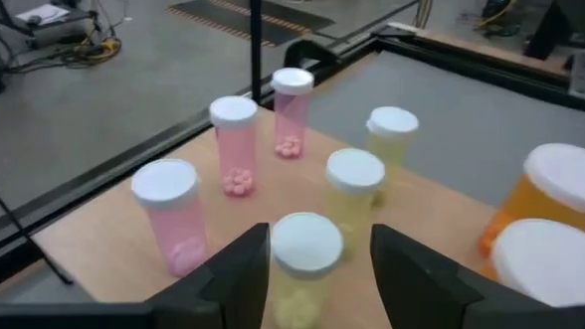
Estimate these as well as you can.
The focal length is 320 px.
If the image were flipped top-to-bottom, would the small pink bottle seen at (292, 80) lie to the left or right of the white cap seen at (549, 257)?

left

Would the NumPy slice img[:, img.shape[1] // 2:] include the white cap seen at (549, 257)?

yes

